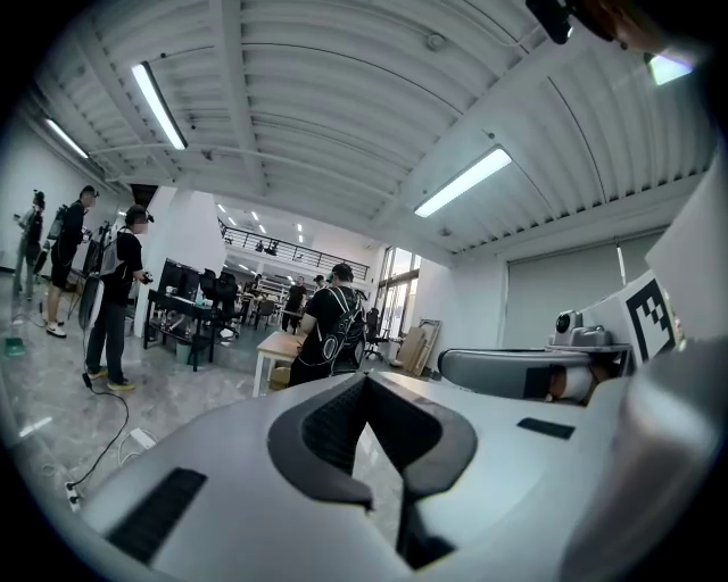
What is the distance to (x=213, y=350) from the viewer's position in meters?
2.006

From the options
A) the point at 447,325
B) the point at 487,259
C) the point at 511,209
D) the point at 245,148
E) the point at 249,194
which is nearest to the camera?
the point at 245,148

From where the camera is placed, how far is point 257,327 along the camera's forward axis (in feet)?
13.074

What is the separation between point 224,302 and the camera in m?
2.506

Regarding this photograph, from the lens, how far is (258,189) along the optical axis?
2.083 meters

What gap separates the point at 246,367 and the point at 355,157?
10.344 feet

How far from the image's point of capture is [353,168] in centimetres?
176.3

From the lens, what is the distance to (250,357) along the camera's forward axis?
87.14 inches

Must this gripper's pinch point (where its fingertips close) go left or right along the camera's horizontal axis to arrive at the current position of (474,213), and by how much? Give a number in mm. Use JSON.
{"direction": "right", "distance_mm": 1545}

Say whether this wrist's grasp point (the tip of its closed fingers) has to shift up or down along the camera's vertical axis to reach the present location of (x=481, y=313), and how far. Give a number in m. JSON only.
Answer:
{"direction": "down", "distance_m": 0.349}

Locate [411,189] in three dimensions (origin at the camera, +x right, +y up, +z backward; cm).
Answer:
(58.2, 122.0, -187.3)

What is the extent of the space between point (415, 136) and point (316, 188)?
1535 mm

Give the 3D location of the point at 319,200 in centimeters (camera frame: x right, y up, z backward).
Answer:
(-70.2, 142.1, -251.5)

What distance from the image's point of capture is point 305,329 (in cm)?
121.1

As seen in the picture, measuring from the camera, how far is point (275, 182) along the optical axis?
218.3cm

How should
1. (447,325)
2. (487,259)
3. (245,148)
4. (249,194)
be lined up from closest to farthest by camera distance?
(245,148) → (249,194) → (487,259) → (447,325)

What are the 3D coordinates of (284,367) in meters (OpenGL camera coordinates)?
(-1.064, -1.067, -2.104)

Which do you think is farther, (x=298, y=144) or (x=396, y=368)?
(x=396, y=368)

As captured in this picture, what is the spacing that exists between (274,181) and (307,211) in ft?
2.292

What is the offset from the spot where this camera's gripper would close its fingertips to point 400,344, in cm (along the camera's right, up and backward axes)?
(92.6, -132.3, -397.4)

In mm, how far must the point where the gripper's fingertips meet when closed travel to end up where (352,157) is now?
2116

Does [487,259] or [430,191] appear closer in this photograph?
[430,191]

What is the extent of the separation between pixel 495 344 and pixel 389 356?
2355 mm

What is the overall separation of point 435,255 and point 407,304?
2282 millimetres

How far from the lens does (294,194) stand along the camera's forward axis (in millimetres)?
2387

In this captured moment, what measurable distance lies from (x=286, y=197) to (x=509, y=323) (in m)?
4.002

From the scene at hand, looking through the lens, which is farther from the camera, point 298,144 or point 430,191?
point 430,191
